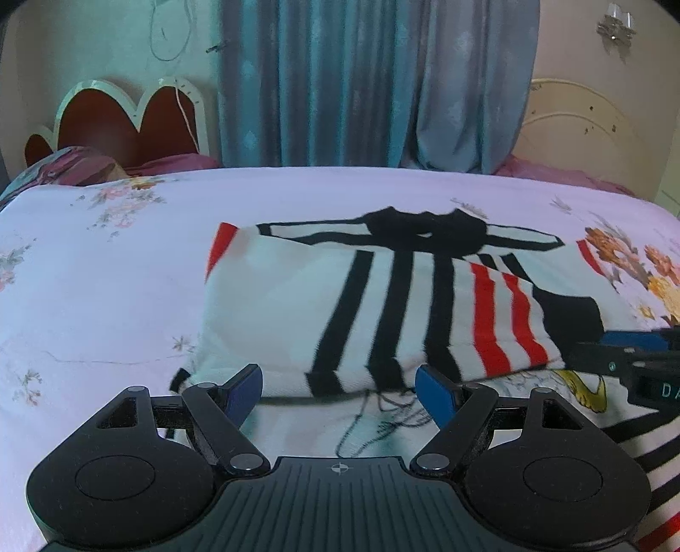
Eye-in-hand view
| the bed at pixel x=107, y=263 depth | 27.9cm |
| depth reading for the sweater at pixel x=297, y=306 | 23.6cm |
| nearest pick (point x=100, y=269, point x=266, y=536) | point x=266, y=536 |
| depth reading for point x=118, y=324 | 21.4cm |
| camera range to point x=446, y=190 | 44.3cm |
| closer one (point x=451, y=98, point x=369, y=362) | point x=369, y=362 |
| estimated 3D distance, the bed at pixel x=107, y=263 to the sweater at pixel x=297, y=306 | 23.0cm |
